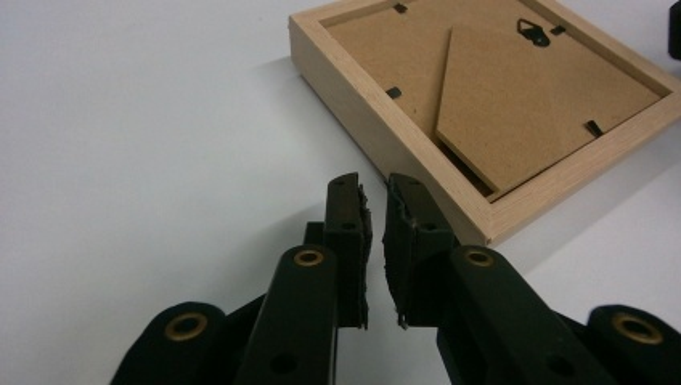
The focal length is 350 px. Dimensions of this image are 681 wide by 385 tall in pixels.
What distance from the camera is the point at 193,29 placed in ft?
0.61

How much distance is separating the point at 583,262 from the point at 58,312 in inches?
7.11

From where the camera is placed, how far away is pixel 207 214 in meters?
0.13

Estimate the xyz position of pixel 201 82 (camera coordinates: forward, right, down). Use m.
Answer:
(0.166, -0.067, -0.053)

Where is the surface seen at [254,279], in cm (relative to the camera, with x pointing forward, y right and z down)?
(11.8, -2.9, 3.0)

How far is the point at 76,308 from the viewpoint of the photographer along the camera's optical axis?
110mm

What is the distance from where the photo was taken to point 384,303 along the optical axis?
4.58 inches

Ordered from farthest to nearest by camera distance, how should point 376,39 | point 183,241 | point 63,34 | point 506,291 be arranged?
point 63,34
point 376,39
point 183,241
point 506,291

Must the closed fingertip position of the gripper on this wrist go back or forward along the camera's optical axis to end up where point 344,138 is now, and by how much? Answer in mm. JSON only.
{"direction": "forward", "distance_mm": 42}

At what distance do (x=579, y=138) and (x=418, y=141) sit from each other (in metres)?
0.06

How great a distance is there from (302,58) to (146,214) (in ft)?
0.30

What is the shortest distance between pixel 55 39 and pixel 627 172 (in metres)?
0.28

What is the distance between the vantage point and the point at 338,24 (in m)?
0.15

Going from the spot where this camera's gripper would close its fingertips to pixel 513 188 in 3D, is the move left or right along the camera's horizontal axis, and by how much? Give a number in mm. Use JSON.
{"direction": "right", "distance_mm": 44}

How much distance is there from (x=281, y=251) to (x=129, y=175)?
0.228 ft

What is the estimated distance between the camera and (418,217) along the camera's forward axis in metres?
0.08

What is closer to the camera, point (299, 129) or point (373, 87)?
point (373, 87)

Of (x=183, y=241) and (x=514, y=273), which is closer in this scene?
(x=514, y=273)

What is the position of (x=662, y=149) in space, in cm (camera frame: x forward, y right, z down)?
(16.1, 15.0, -2.0)

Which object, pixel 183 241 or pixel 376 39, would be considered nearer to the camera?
pixel 183 241

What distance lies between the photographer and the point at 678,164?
15.7cm

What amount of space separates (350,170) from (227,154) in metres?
0.05

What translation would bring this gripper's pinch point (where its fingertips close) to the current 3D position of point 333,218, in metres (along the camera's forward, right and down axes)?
(-0.035, -0.011, 0.004)

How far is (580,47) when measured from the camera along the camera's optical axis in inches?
6.08

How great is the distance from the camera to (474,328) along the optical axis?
0.06 metres

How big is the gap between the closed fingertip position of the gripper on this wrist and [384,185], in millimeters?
32

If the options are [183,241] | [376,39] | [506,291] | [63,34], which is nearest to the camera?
[506,291]
